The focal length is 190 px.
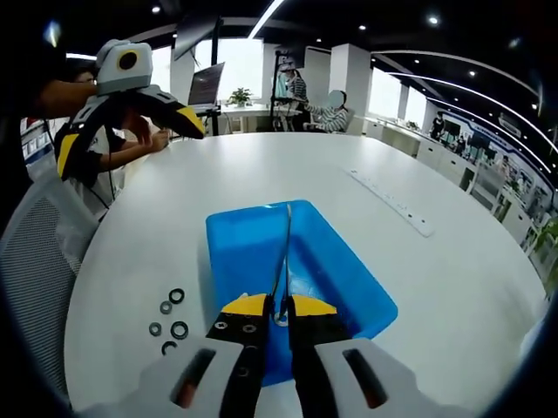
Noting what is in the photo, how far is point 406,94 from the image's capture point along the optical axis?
3963 millimetres

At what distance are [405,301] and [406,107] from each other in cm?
667.7

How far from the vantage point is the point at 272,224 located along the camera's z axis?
219 mm

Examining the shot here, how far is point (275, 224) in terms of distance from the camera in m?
0.22

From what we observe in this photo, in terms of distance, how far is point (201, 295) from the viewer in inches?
6.37

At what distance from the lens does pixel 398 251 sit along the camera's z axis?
226 mm

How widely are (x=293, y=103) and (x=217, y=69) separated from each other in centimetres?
155.3

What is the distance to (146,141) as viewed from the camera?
190 mm

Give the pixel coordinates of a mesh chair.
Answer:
[36,262]

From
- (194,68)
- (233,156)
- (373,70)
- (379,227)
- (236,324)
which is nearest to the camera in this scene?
(236,324)

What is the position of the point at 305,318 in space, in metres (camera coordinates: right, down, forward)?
(0.012, 0.051, 0.077)

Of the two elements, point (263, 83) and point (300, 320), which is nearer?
point (300, 320)

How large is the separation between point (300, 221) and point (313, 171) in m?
0.24

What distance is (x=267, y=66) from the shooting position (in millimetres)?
3220

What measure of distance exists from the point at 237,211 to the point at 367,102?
5061mm

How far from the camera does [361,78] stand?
3168 mm

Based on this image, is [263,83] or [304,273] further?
[263,83]

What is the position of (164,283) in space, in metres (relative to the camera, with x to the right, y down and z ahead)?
(-0.129, 0.079, 0.164)
